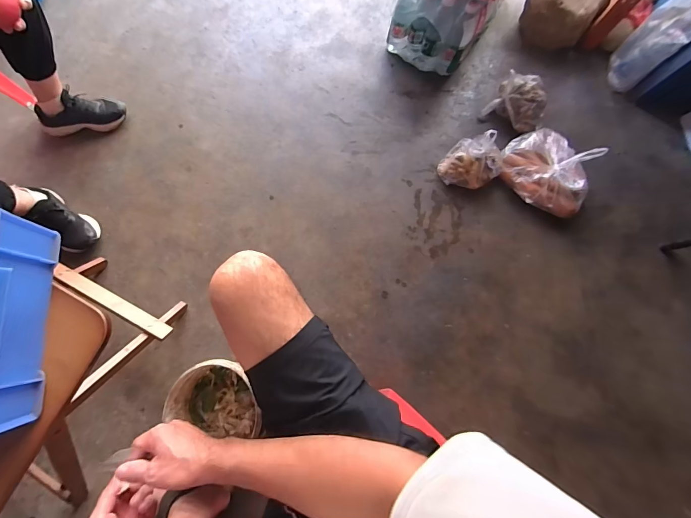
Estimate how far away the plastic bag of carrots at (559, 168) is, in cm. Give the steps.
Edge pixels: (501, 151), (587, 191)
Real span ≈ 27.1 cm
Apparent span = sqrt((587 - 501)^2 + (191 - 151)^2) = 95 px
Focal length ≈ 330 px
Depth = focal length * real span / apparent span = 330 * 27.1 / 95 = 94.1 cm
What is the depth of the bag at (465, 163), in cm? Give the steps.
Edge pixels: (437, 164), (500, 164)
Real span ≈ 17.8 cm
Apparent span = 500 - 437 = 63 px
Depth = focal length * real span / apparent span = 330 * 17.8 / 63 = 93.2 cm
